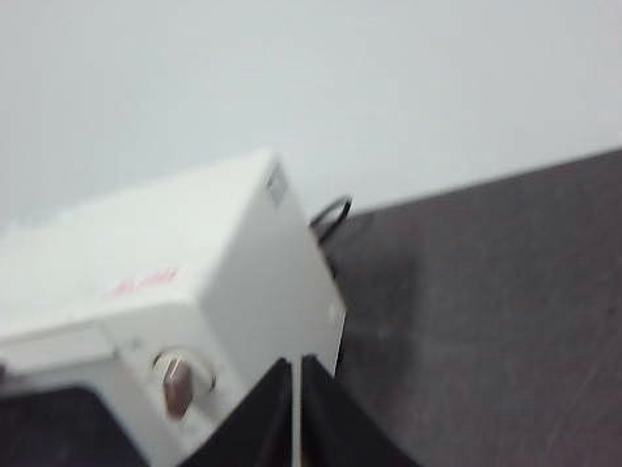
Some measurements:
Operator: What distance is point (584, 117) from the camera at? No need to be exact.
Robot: 67 cm.
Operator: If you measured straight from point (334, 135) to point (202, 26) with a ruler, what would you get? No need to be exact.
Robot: 20 cm.
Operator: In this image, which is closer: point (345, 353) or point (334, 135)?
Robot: Point (345, 353).
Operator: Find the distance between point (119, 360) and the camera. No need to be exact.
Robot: 33 cm.
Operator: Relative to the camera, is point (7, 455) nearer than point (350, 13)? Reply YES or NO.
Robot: YES.
